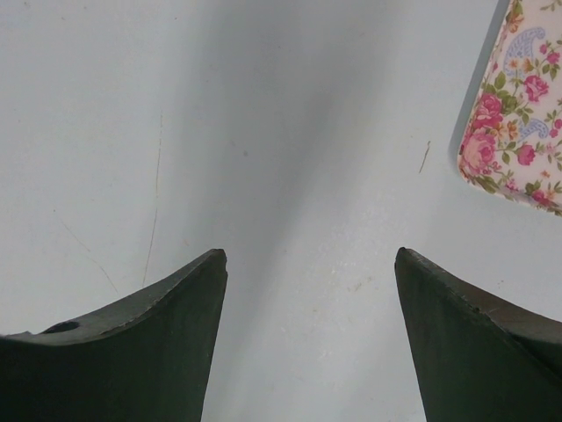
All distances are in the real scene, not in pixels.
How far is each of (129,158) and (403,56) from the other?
225 mm

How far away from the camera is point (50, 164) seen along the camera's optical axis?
12.21 inches

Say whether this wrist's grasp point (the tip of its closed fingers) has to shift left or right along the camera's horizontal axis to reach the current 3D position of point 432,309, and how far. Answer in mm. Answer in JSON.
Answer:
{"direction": "right", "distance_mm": 30}

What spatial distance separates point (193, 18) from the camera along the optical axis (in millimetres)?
286

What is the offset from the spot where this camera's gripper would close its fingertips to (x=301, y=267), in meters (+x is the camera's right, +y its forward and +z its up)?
(0.005, 0.158, -0.028)

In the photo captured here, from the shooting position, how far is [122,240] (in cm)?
31.5

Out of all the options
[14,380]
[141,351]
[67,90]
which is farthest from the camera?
[67,90]

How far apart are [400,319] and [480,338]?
250 millimetres

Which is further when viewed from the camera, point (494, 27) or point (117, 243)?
point (117, 243)

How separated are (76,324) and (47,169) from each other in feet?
0.905

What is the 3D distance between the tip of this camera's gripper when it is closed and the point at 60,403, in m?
0.101

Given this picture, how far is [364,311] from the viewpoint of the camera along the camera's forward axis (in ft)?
1.012

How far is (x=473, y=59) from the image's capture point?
10.77 inches

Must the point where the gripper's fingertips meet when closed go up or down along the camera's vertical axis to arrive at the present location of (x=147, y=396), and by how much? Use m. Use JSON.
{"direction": "down", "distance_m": 0.021}

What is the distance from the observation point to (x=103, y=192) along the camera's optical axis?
31.0 cm

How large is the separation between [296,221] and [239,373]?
0.141 m

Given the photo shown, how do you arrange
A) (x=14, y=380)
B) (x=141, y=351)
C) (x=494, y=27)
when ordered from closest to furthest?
(x=14, y=380)
(x=141, y=351)
(x=494, y=27)

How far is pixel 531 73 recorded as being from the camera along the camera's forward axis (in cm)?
26.8

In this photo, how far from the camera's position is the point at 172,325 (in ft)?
0.310

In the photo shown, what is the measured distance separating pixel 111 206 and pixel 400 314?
0.821 feet

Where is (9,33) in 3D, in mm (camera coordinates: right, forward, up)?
(-202, 298, 132)

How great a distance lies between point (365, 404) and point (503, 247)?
17.8 centimetres

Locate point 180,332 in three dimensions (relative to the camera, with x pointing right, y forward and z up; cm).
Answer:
(-2.6, 10.0, -3.2)

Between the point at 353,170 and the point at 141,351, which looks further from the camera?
the point at 353,170

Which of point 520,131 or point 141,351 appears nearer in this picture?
point 141,351

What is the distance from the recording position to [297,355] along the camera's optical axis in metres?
0.318

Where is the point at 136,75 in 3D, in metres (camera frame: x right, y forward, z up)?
(-0.109, 0.295, 0.103)
